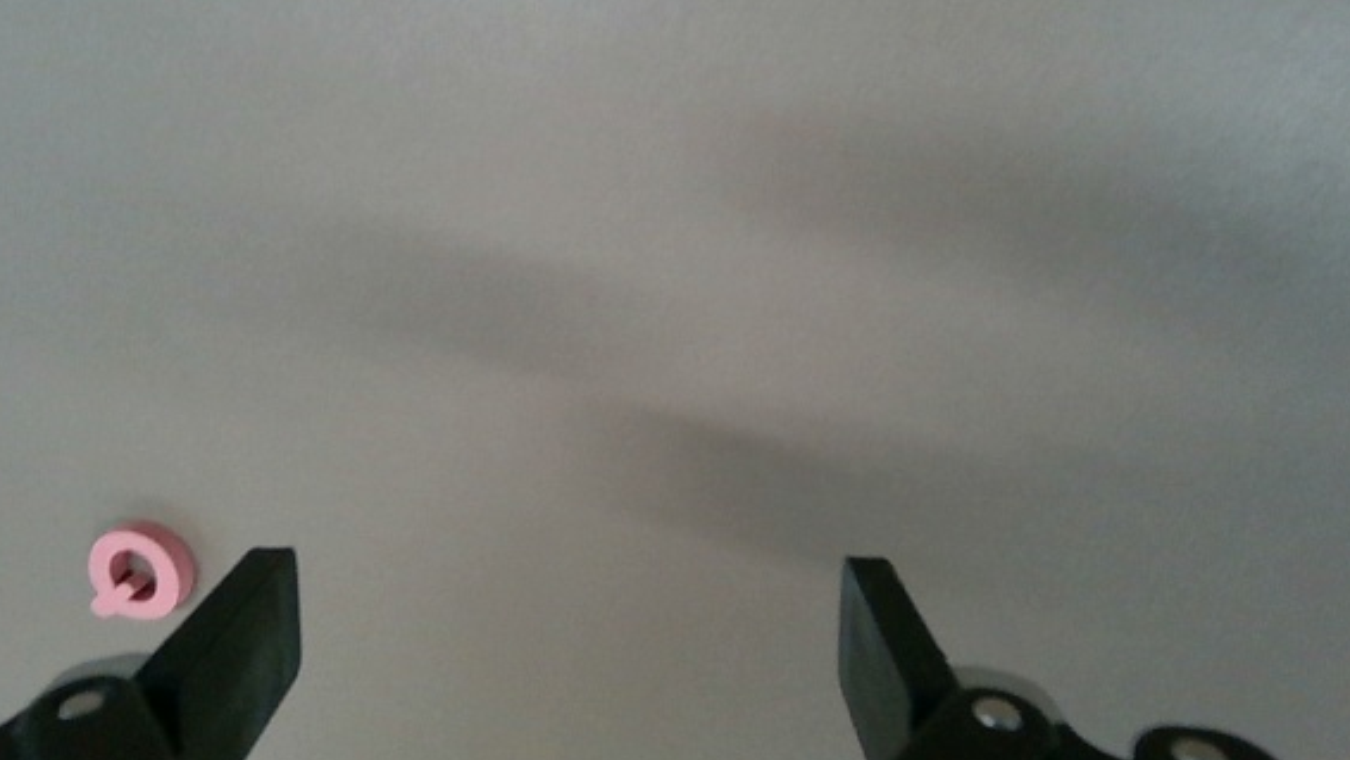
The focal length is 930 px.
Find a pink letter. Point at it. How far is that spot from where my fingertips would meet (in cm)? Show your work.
Where the fingertips would meet: pixel (571, 600), depth ≈ 16.4 cm
Pink letter: pixel (144, 570), depth ≈ 30.5 cm
Forward = object depth - fingertip depth = 30.5 - 16.4 = 14.1 cm
Right of the fingertips ≈ -15.1 cm
Down from the fingertips ≈ 4.4 cm
Straight-line distance = √(forward² + right² + down²) = √(14.1² + (-15.1)² + 4.4²) = 21.1 cm
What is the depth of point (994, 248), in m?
0.234
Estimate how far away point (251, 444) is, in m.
0.286
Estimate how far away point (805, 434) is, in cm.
25.4
